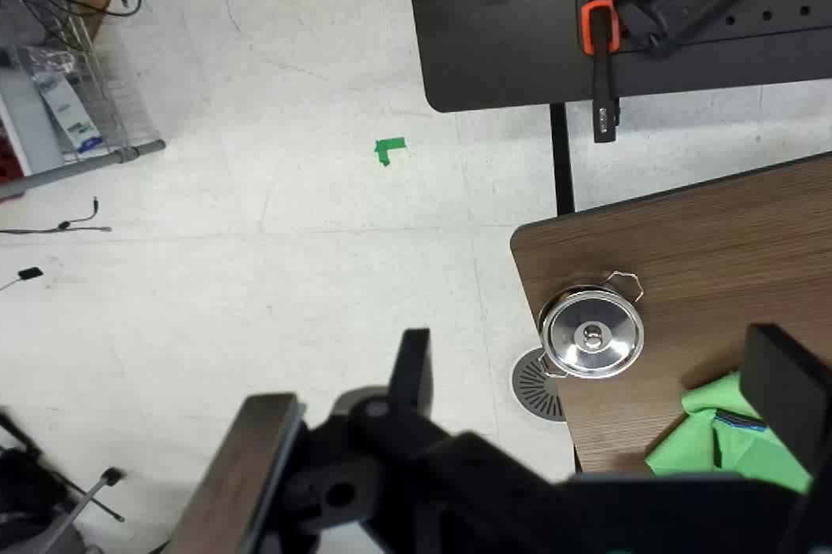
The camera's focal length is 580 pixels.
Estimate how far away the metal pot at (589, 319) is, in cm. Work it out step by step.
Physical span ≈ 10.3 cm
Edges: (538, 325), (642, 325)
Span in the image = 642 − 538 = 104 px
Depth = focal length × physical span / span in the image = 580 × 10.3 / 104 = 57.4 cm
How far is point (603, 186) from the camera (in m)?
1.288
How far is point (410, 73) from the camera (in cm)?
128.2
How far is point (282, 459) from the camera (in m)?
0.098
